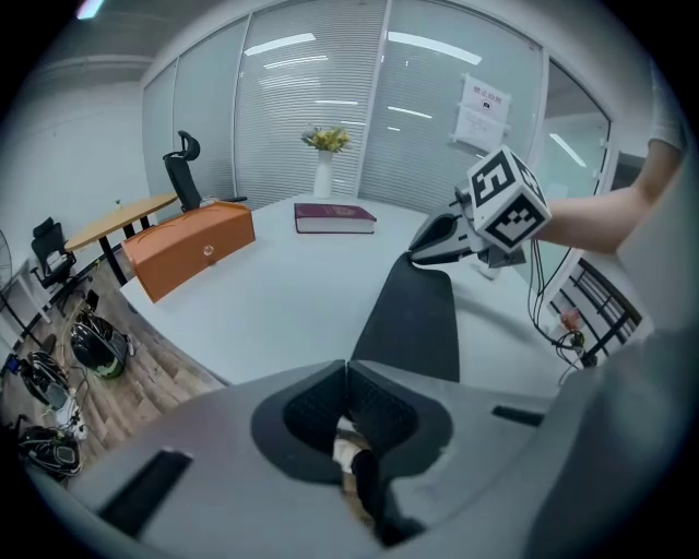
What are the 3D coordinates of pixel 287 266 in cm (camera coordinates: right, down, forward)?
(-10.8, -2.3, 28.6)

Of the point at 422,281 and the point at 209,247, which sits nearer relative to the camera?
the point at 422,281

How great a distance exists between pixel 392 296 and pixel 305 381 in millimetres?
134

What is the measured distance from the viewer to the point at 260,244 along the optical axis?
33.7cm

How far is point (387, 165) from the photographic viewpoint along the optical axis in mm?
931

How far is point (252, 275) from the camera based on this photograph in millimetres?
252

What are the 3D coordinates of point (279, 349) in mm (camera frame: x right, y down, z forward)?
(-75, 77, 164)

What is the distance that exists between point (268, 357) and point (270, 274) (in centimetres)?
14.8

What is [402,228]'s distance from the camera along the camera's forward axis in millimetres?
566

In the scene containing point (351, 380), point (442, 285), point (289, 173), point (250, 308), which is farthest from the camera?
point (289, 173)

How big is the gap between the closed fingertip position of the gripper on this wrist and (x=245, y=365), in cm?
12.3

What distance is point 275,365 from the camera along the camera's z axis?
150mm

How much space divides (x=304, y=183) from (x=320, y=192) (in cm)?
46.5

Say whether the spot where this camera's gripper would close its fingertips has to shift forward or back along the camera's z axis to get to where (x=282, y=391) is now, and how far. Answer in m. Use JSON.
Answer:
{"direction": "back", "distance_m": 0.046}

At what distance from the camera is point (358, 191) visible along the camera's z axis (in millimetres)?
1070

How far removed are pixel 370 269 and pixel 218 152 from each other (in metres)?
1.809

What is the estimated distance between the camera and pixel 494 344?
201 millimetres

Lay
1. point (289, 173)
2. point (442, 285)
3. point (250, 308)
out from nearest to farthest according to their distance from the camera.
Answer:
1. point (250, 308)
2. point (442, 285)
3. point (289, 173)

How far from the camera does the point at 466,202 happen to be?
16.9cm

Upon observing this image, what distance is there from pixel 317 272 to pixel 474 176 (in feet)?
0.880

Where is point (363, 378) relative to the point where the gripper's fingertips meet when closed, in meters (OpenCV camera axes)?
(0.001, 0.004, -0.023)

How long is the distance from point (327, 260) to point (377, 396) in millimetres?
272

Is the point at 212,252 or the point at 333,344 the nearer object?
the point at 333,344

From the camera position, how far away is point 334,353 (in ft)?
0.565

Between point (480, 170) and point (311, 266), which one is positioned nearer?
point (480, 170)

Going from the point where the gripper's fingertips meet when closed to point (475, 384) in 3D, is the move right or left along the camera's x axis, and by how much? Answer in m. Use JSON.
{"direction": "right", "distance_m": 0.145}

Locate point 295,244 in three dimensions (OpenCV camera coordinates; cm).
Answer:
(-11.8, -8.0, 35.8)
